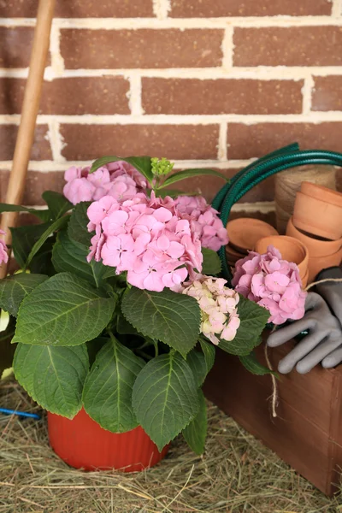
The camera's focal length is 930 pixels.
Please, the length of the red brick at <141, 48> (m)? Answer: 0.218 m
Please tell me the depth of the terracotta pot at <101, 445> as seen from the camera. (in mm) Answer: 1108 mm
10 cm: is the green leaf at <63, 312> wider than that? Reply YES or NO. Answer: NO
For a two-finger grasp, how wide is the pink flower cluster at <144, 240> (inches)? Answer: 5.2 in
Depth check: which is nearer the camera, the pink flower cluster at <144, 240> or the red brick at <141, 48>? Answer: The pink flower cluster
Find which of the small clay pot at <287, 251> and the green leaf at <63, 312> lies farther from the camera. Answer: The small clay pot
